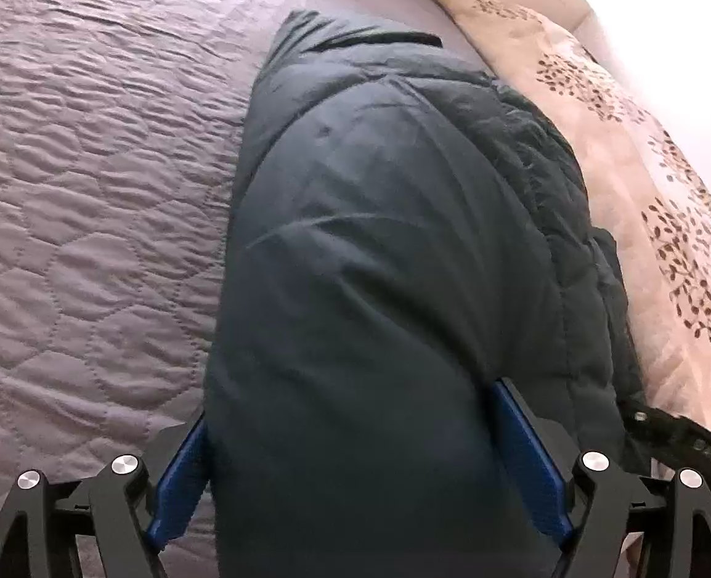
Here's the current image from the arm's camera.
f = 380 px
ok so pixel (x=564, y=0) and pixel (x=225, y=382), which one is further away from the camera in this shot
[A] pixel (x=564, y=0)
[B] pixel (x=225, y=382)
Answer: [A] pixel (x=564, y=0)
i need the depth for pixel (x=506, y=64)
[A] 128.1 inches
[B] 36.4 inches
[C] 68.3 inches
Answer: [B] 36.4 inches
farther from camera: pixel (x=524, y=34) than pixel (x=304, y=488)?
[A] Yes
[B] No
Answer: [A] Yes
